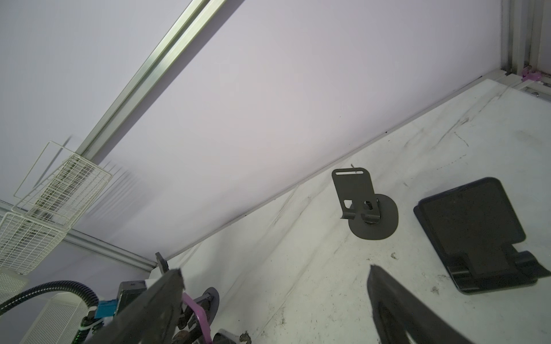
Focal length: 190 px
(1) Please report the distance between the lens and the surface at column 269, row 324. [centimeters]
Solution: 35.2 centimeters
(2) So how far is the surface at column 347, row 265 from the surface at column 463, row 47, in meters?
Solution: 0.427 meters
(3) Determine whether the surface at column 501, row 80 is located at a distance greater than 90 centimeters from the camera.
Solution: no
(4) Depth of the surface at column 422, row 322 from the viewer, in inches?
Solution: 2.4 inches
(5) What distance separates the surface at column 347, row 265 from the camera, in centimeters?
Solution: 32.6 centimeters
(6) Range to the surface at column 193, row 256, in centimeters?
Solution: 63.0 centimeters
